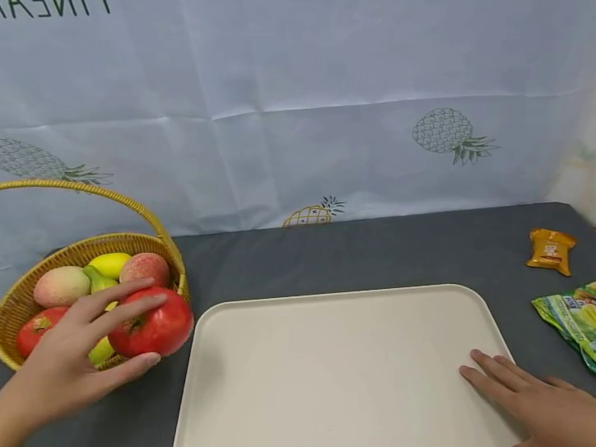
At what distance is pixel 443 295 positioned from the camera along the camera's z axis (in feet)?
1.870

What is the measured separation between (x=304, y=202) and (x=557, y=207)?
0.495 meters

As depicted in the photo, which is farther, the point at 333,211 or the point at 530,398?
the point at 333,211

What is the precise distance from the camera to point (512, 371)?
0.460m

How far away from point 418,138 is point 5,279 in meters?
0.779

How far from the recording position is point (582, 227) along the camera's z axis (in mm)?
672

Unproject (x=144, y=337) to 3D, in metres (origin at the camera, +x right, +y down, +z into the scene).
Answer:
(-0.152, 0.126, 0.385)

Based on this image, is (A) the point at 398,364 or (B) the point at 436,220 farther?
(B) the point at 436,220

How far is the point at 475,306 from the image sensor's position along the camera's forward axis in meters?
0.552

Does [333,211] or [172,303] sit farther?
[333,211]

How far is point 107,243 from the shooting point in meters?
0.645

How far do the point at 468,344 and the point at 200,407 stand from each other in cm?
36.6

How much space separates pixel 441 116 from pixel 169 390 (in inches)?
22.50

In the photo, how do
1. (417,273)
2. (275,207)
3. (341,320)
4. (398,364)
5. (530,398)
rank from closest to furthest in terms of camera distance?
(530,398)
(398,364)
(341,320)
(417,273)
(275,207)

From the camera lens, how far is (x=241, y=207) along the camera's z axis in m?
0.666

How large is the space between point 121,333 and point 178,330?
0.055m

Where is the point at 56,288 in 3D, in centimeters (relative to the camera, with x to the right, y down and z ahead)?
(-35.0, 10.5, 57.0)

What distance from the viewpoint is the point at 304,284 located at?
0.624 m

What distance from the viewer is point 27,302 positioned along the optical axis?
57.9cm

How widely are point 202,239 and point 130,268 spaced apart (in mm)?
175

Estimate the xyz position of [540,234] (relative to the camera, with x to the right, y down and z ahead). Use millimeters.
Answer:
(427, 22, 646)

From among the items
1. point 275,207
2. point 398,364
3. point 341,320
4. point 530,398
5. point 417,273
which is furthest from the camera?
point 275,207

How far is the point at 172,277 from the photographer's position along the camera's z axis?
0.637 metres
